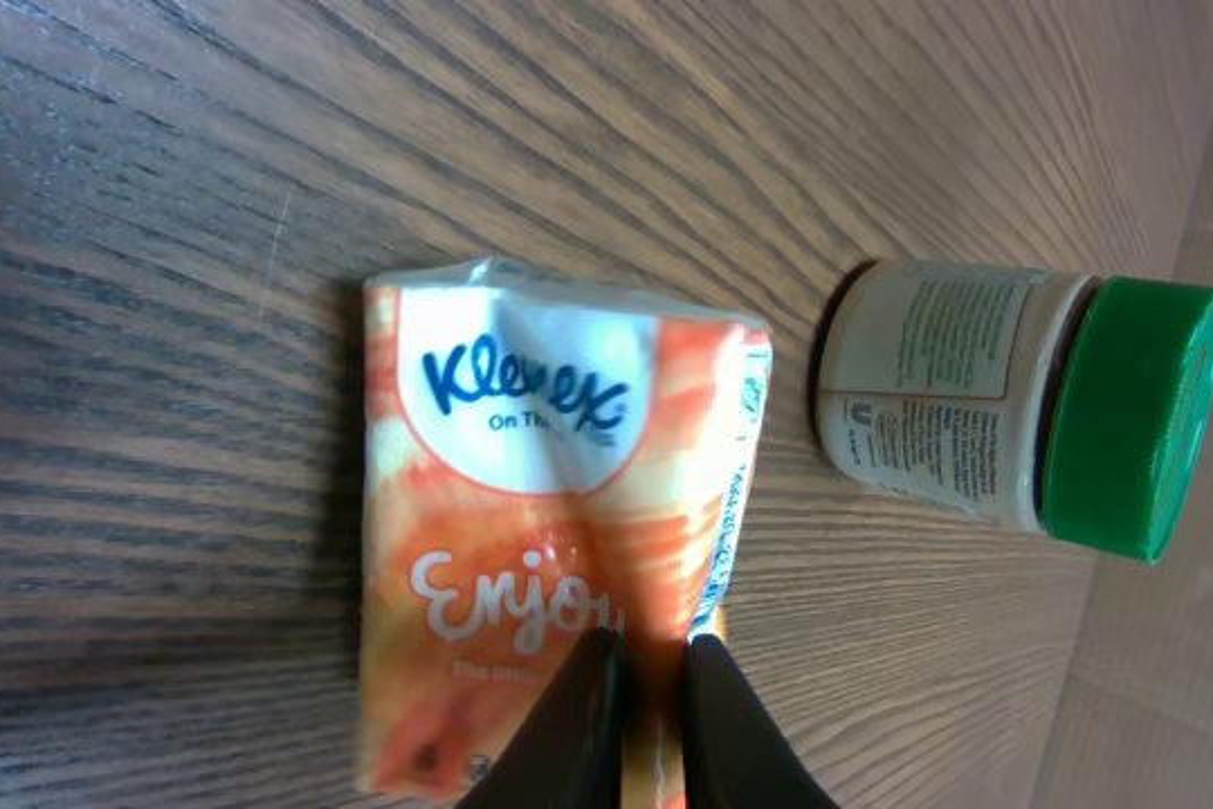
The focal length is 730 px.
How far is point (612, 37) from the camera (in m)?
0.13
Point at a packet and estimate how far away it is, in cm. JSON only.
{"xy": [569, 394], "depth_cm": 8.7}
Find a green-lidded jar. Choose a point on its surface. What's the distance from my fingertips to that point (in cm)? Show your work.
Where the fingertips would meet: at (659, 669), depth ≈ 9.5 cm
Green-lidded jar: at (1014, 383), depth ≈ 16.4 cm
Forward = object depth − fingertip depth = 16.4 − 9.5 = 6.9 cm
Right of the fingertips ≈ 8.0 cm
Down from the fingertips ≈ -3.9 cm
Distance = √(forward² + right² + down²) = √(6.9² + 8.0² + (-3.9)²) = 11.3 cm
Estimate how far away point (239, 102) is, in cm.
9.0
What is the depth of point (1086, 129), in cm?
34.5
